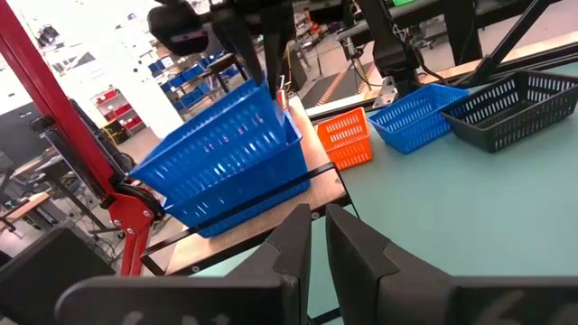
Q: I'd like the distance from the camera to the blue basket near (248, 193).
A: Approx. 26.9 cm.
